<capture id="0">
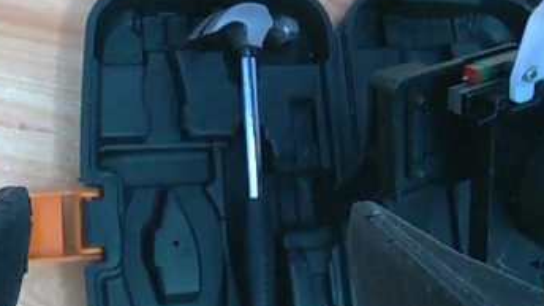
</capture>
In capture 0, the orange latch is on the left.
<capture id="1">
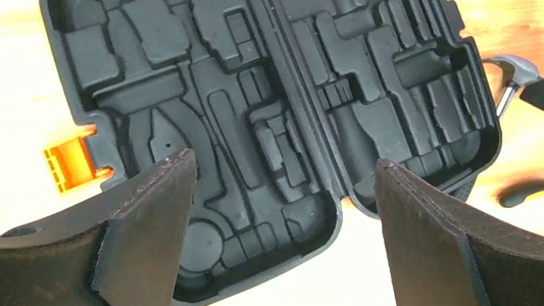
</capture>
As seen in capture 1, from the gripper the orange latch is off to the left.
